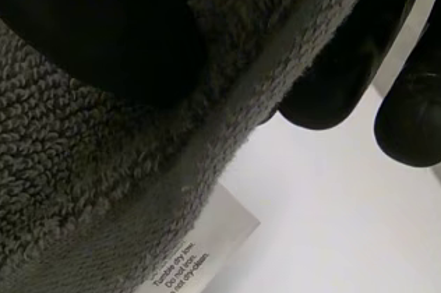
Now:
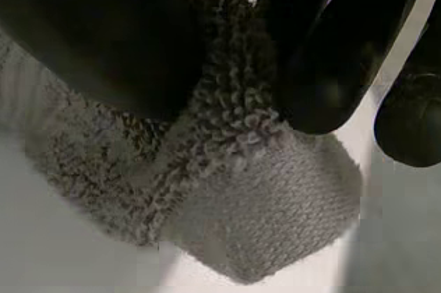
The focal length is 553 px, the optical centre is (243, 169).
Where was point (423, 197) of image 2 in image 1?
out of view
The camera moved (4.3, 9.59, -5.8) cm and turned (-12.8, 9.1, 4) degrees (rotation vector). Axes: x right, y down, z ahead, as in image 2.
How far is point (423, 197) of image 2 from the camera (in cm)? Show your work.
Match in image 1: out of view, so can't triangulate
Estimated depth: about 72.2 cm
